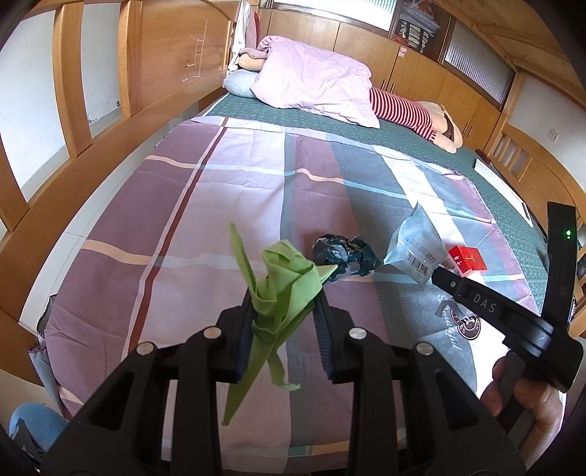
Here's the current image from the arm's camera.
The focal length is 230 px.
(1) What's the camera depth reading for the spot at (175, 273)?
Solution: 8.9 inches
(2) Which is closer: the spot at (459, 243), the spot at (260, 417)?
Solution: The spot at (260, 417)
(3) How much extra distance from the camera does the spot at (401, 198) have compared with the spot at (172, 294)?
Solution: 8.4 inches
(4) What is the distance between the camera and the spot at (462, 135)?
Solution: 46.0 inches
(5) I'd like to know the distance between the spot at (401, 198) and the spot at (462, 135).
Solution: 58.8 inches
